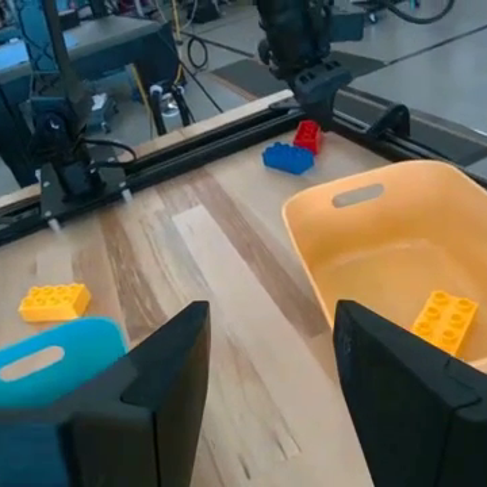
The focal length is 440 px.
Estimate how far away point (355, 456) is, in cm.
26.7
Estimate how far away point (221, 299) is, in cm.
41.1
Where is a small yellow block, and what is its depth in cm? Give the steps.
Pixel: (53, 303)
Endpoints: (19, 305), (88, 301)
Size in pixels = √((88 - 19)² + (305 - 301)²) = 69 px
Physical size ≈ 7.1 cm
Depth = focal length · physical size / size in pixels = 440 · 7.1 / 69 = 45.3 cm
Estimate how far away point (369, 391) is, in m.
0.082
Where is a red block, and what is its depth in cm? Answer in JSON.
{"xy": [309, 135], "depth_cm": 60.0}
